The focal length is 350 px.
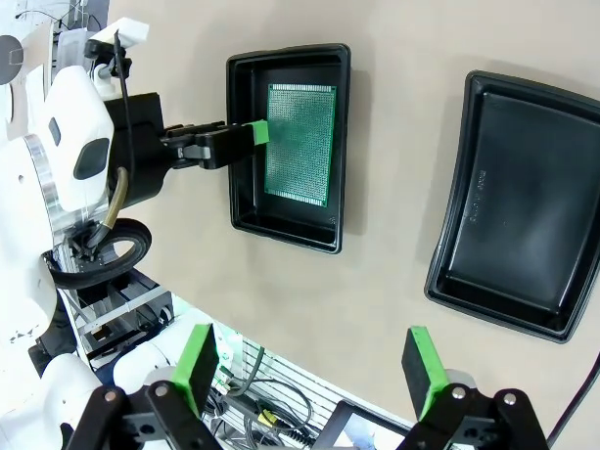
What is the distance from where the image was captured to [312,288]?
15.50 inches

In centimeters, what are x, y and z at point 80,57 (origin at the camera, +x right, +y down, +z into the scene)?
(-96.4, -74.6, 120.6)

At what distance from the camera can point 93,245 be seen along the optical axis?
21.4 cm

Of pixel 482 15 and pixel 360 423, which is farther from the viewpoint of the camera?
pixel 360 423

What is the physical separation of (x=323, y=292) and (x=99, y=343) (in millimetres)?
2910

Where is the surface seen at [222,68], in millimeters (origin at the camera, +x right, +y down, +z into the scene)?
(-91, -184, 379)

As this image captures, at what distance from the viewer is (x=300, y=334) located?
16.74 inches

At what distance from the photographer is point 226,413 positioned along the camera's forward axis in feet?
2.878

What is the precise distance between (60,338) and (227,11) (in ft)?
5.621

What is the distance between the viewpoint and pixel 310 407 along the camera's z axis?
66.8cm

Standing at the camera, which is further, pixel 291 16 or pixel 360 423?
pixel 360 423

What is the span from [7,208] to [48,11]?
3197mm

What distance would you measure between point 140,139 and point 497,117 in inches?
10.84

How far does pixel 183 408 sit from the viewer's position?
8.4 cm

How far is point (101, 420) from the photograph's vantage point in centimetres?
7.7

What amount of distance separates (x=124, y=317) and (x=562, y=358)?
9.524ft

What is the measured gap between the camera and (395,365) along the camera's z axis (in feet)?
1.174

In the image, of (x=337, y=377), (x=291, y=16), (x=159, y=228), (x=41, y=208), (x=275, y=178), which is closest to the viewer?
(x=41, y=208)

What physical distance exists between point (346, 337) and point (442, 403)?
1.020 ft

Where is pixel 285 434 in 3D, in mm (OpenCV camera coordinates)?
(-35, 478, 701)

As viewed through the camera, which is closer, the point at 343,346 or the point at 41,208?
the point at 41,208

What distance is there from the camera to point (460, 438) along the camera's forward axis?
85 millimetres

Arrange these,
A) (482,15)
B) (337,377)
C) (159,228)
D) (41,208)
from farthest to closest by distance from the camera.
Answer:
(159,228)
(337,377)
(482,15)
(41,208)
